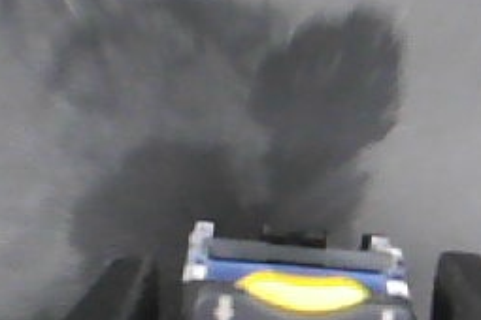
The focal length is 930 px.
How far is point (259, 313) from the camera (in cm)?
11.3
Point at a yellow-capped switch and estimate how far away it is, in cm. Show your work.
Position in the image: (289, 292)
Opposite edges: (238, 287), (366, 297)
Size in the image = √((366 - 238)² + (297 - 287)²) = 128 px
True size ≈ 1.7 cm
Depth = focal length · true size / size in the image = 930 · 1.7 / 128 = 12.4 cm
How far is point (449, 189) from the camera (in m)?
0.254
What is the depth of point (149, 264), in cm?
11.5
